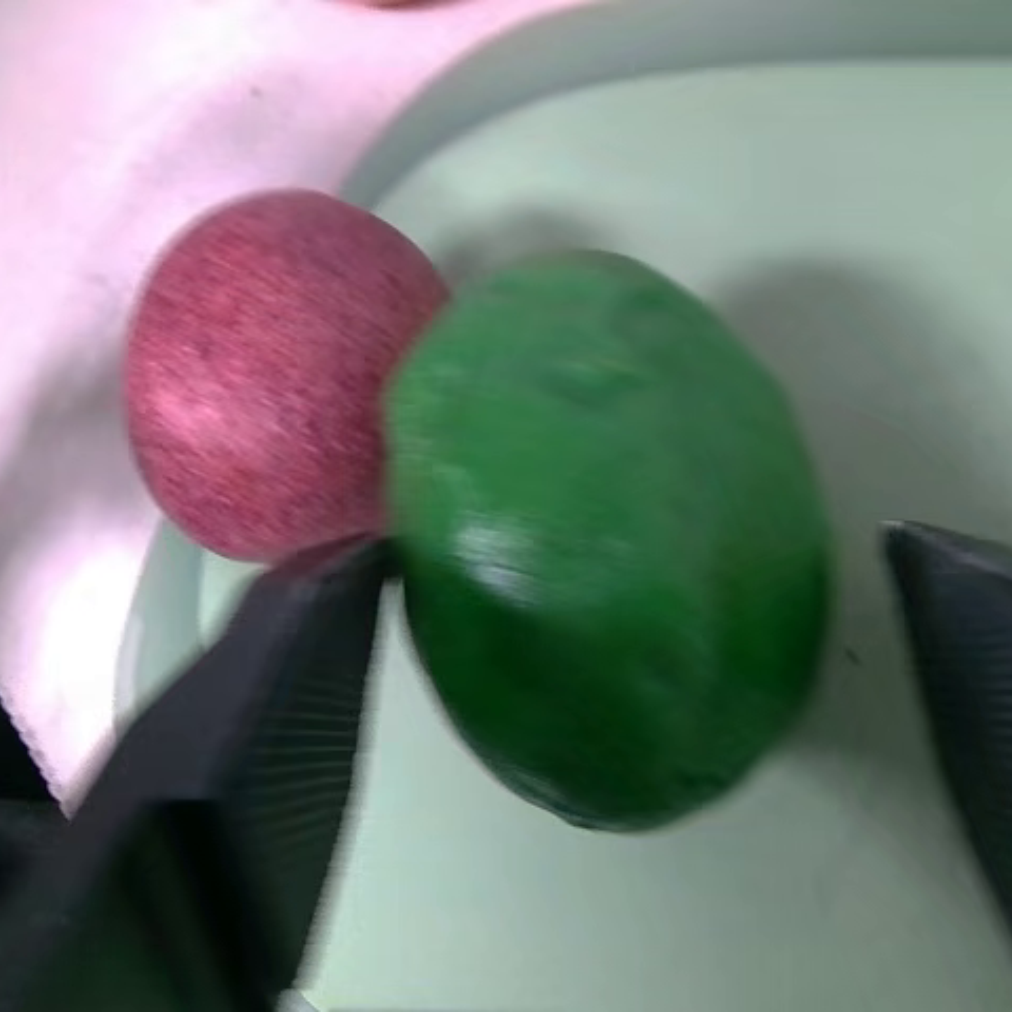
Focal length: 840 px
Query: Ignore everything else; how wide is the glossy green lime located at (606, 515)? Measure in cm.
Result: Approximately 4.5 cm.
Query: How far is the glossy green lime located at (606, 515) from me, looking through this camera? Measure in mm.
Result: Roughly 78 mm.
